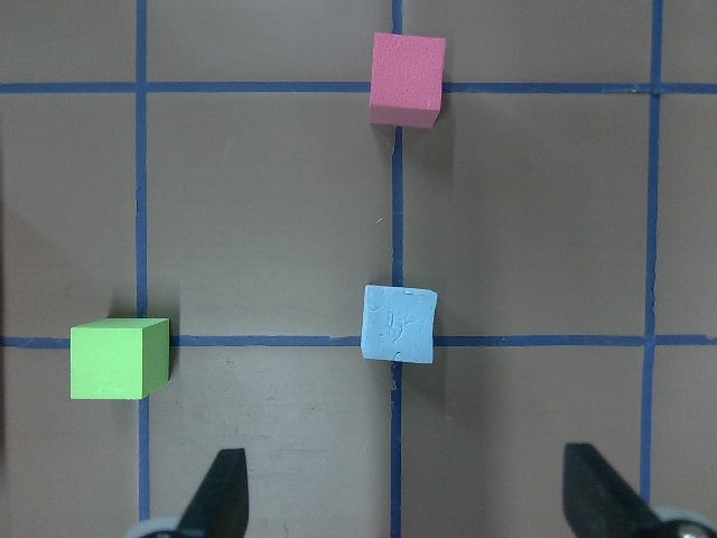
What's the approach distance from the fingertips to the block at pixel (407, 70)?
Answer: 29.0 centimeters
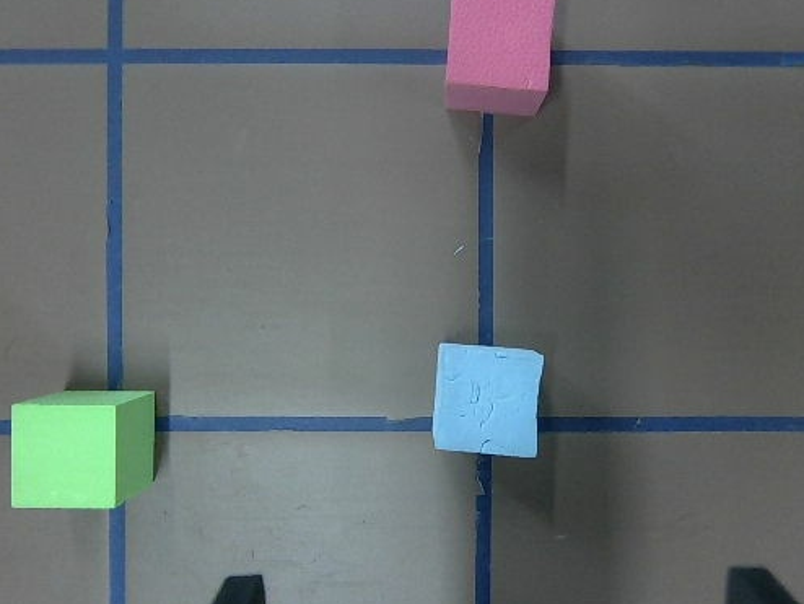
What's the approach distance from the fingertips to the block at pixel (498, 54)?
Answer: 29.0 centimeters
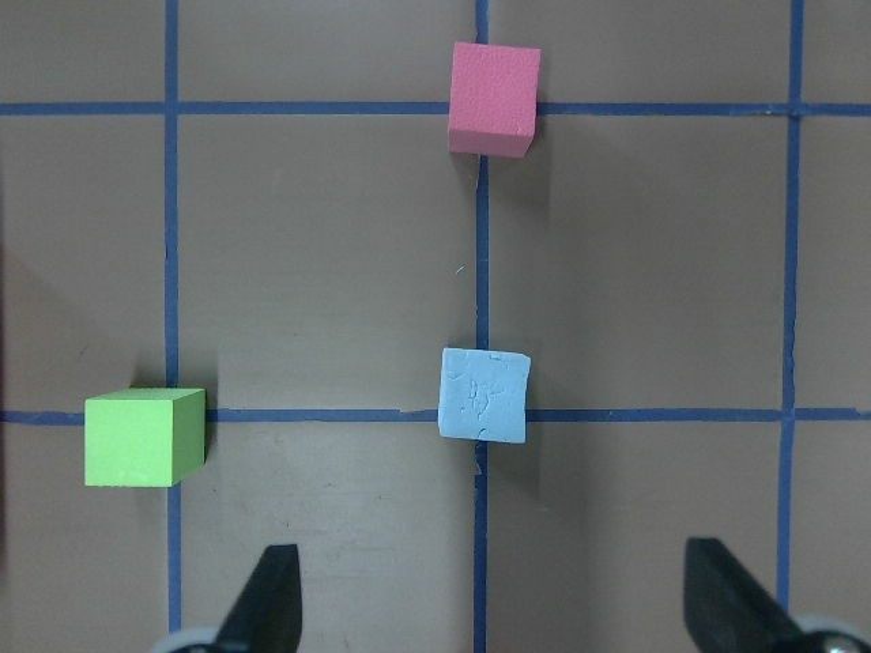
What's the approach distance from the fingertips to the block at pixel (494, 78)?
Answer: 29.1 centimeters
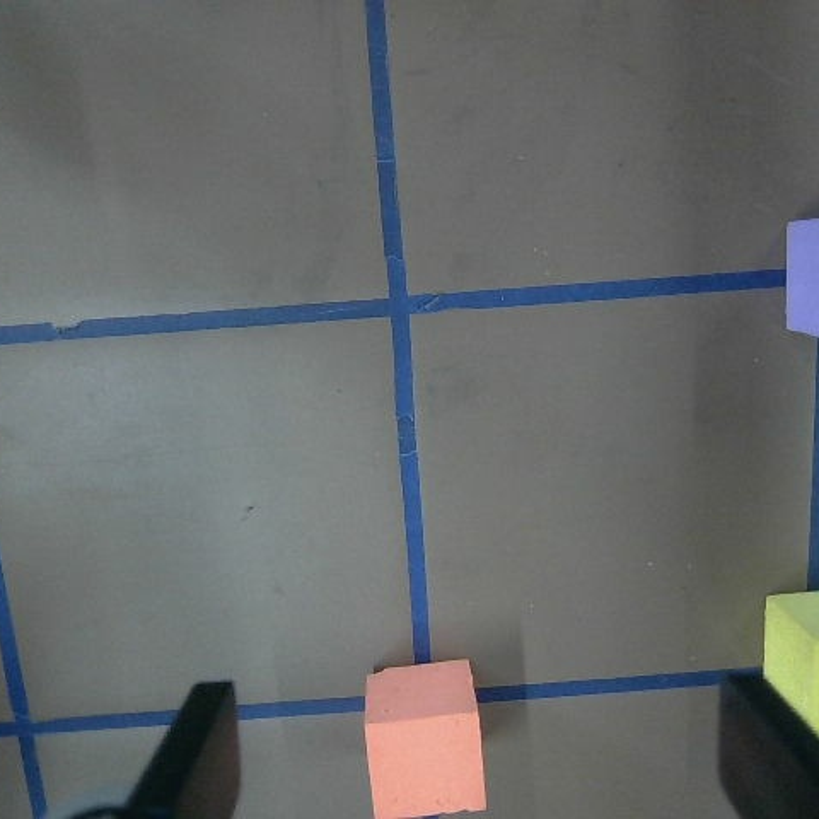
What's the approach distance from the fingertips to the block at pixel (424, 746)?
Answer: 24.7 centimeters
